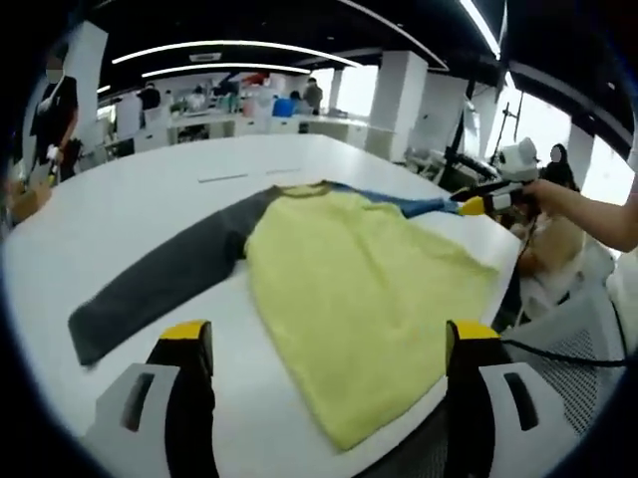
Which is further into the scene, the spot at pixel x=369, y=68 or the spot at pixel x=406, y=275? spot at pixel x=369, y=68
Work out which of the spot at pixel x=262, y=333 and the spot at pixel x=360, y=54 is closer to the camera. spot at pixel x=262, y=333
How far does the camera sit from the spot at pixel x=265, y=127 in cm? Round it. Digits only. 214
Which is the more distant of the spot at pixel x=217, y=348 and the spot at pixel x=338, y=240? spot at pixel x=338, y=240
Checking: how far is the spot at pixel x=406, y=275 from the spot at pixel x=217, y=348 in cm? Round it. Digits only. 25
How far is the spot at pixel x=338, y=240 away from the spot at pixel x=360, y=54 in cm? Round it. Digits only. 593
